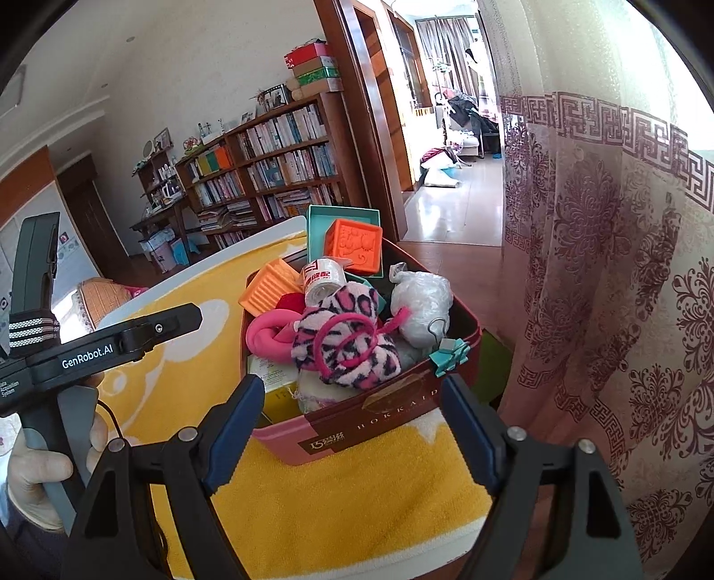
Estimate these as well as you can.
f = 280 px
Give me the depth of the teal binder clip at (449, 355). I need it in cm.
16.1 cm.

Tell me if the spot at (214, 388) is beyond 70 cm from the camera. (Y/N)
N.

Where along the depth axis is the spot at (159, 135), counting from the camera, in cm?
193.2 cm.

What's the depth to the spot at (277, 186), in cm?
171.3 cm.

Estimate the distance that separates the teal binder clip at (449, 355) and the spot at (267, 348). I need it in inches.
5.1 in.

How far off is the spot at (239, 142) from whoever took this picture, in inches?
62.4 in.

